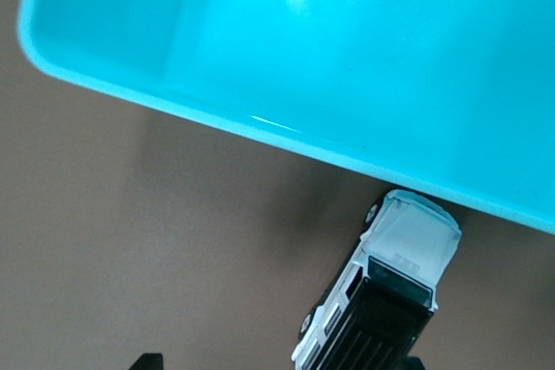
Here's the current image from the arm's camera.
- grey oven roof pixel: no grey oven roof visible
